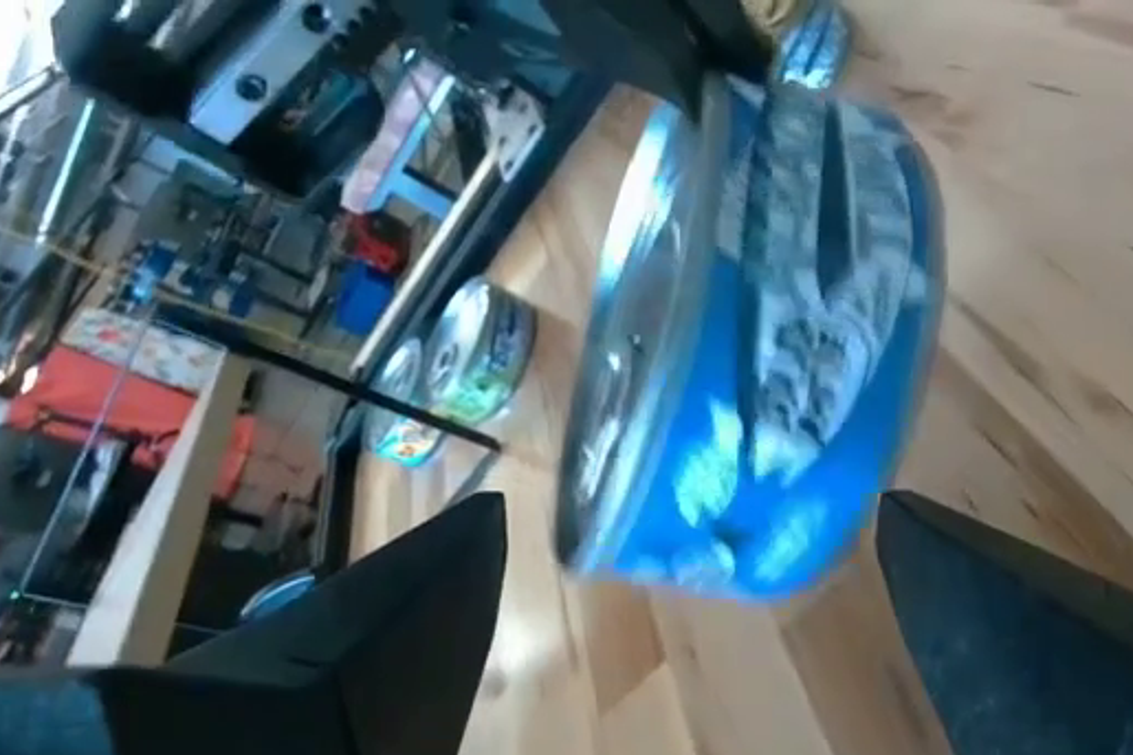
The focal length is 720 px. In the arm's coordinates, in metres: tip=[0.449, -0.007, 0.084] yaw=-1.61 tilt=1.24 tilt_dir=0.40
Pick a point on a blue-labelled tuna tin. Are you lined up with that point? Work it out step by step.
Blue-labelled tuna tin: pixel (755, 366)
Going straight down, the gripper lands at: (701, 526)
Offset right in the image ≈ 0.020 m
Offset up in the image ≈ 0.015 m
Image right, in the arm's axes = (cos(yaw), sin(yaw)) = (cos(-1.61), sin(-1.61)) = (-0.039, -0.999)
Image up, in the arm's axes = (-sin(yaw), cos(yaw)) = (0.999, -0.039)
Move = offset right · image right + offset up · image up = 0.020 · (-0.039, -0.999) + 0.015 · (0.999, -0.039) = (0.014, -0.021) m
New position = tip + move = (0.449, -0.007) + (0.014, -0.021) = (0.463, -0.028) m
Length of the move = √(0.014² + (-0.021)²) = 0.025 m
Lined up (within 0.02 m)? 0.025 ≥ 0.02, so no
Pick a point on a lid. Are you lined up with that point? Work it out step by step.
Lid: pixel (452, 342)
Going straight down, the gripper lands at: (701, 526)
Offset right in the image ≈ -0.252 m
Offset up in the image ≈ 0.253 m
Image right, in the arm's axes = (cos(yaw), sin(yaw)) = (cos(-1.61), sin(-1.61)) = (-0.039, -0.999)
Image up, in the arm's axes = (-sin(yaw), cos(yaw)) = (0.999, -0.039)
Move = offset right · image right + offset up · image up = -0.252 · (-0.039, -0.999) + 0.253 · (0.999, -0.039) = (0.263, 0.242) m
New position = tip + move = (0.449, -0.007) + (0.263, 0.242) = (0.712, 0.235) m
Length of the move = √(0.263² + 0.242²) = 0.357 m
Lined up (within 0.02 m)? 0.357 ≥ 0.02, so no
